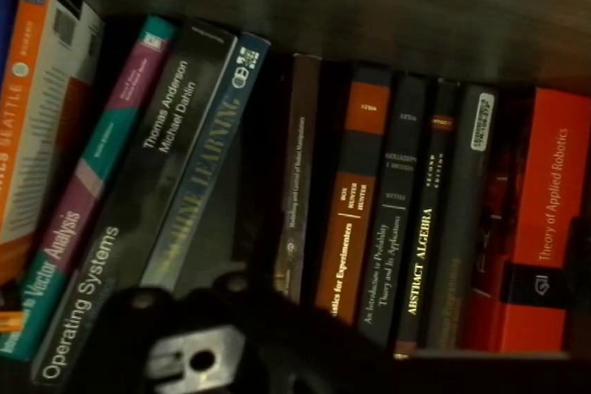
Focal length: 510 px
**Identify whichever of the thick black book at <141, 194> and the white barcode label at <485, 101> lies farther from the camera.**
It would be the white barcode label.

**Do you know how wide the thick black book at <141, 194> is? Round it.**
Around 0.04 meters, I'd say.

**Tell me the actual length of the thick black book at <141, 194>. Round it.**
0.24 meters end to end.

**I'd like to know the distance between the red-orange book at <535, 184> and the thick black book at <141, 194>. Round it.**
My estimate is 0.27 meters.

